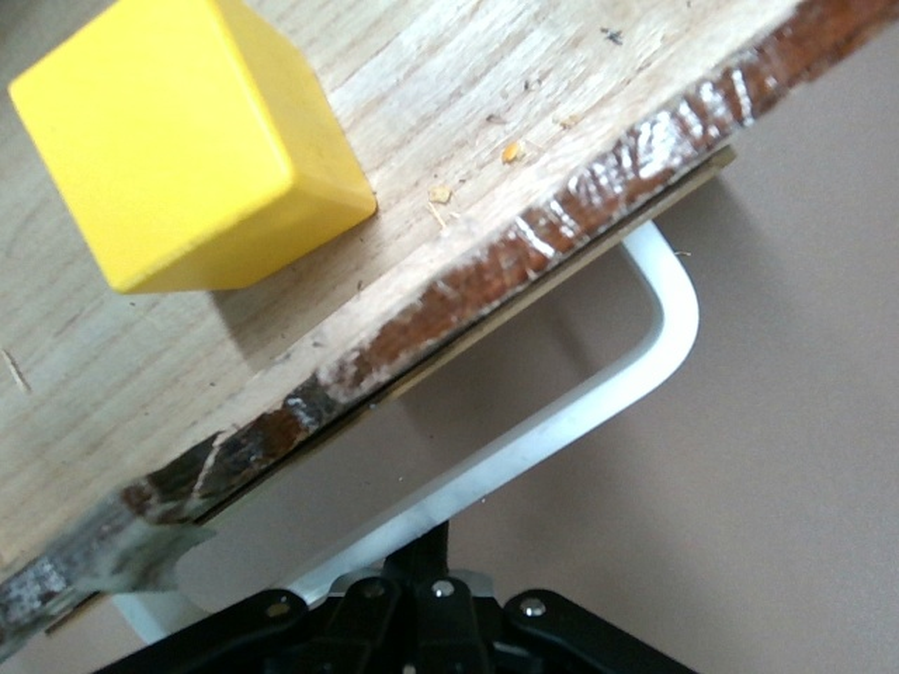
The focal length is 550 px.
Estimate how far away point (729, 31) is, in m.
0.088
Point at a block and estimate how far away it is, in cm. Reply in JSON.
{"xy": [186, 132], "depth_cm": 10.8}
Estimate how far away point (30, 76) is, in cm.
11.3
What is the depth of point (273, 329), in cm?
16.2
